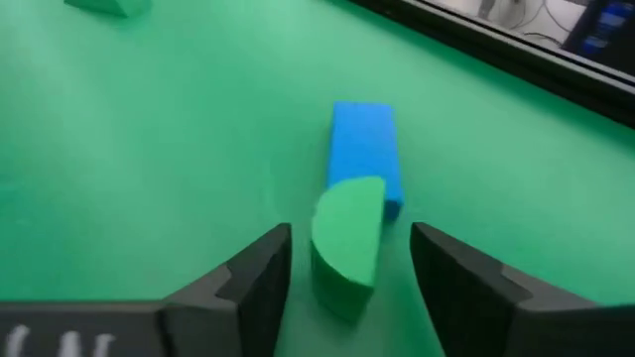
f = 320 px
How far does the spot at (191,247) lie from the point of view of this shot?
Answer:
about 12.4 centimeters
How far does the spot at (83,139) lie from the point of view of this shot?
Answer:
about 16.0 centimeters
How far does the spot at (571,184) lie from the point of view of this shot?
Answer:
about 15.2 centimeters
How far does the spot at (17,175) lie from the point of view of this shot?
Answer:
about 14.3 centimeters
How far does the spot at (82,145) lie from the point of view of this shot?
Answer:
about 15.7 centimeters
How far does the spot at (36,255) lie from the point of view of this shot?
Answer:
about 11.9 centimeters
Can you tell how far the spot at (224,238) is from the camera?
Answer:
about 12.7 centimeters
